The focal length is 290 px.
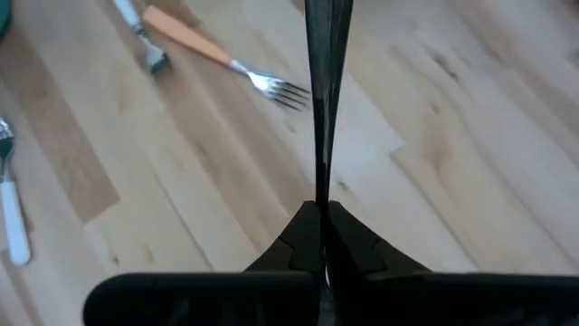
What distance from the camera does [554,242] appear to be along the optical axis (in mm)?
257

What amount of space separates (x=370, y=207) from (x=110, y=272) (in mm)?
258

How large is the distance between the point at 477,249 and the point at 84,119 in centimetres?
41.4

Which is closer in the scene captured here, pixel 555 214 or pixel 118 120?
pixel 555 214

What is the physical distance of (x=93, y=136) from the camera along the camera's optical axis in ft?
1.014

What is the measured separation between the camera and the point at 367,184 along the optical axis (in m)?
0.279

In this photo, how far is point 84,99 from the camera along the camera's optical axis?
318 mm

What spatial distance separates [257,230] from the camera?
0.278 meters

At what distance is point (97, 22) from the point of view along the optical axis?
33.4cm

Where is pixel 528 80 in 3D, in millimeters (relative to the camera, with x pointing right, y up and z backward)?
(233, 82, -285)

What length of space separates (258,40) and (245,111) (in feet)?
0.268

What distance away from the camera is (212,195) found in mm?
288

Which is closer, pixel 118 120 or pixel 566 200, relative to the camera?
pixel 566 200

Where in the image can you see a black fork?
(323, 99)

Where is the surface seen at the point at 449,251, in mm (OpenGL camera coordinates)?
(142, -79, -263)

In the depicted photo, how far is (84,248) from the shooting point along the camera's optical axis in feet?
0.942

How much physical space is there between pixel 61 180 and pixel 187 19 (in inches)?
8.63
